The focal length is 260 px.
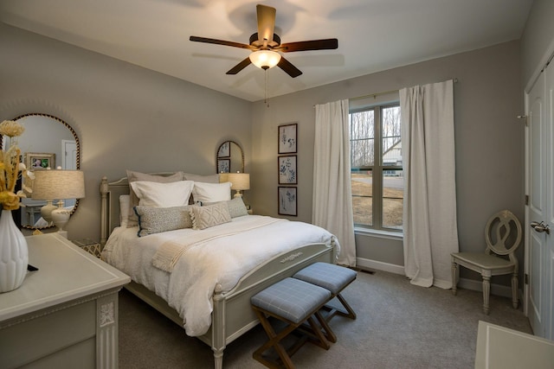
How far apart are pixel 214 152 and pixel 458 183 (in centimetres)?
338

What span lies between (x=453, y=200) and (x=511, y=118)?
1.01m

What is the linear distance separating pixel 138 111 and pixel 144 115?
0.28 ft

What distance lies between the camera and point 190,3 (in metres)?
2.11

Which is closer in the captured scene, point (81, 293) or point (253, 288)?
point (81, 293)

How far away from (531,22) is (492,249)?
214 centimetres

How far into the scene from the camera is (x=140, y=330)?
2.22 meters

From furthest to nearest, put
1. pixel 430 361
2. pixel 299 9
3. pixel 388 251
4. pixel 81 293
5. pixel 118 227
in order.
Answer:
pixel 388 251, pixel 118 227, pixel 299 9, pixel 430 361, pixel 81 293

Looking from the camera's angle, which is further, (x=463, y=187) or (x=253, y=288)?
(x=463, y=187)

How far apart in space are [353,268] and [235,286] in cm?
236

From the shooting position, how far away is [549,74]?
1729 mm

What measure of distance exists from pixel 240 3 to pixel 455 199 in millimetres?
3007

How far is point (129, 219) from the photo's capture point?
284 centimetres

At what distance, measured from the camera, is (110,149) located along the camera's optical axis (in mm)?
3062

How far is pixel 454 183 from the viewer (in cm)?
298

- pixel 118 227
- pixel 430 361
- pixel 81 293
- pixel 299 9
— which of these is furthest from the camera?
pixel 118 227

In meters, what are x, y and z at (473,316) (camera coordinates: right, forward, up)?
(1.83, 2.42, -1.23)

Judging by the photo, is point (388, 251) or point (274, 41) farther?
point (388, 251)

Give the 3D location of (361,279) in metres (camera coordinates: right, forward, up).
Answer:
(1.06, 3.27, -1.20)

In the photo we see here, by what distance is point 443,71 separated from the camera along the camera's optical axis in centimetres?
308

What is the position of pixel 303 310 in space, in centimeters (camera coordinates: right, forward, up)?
(17, 170, -82)

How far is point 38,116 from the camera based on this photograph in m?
2.54

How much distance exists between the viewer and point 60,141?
2674mm
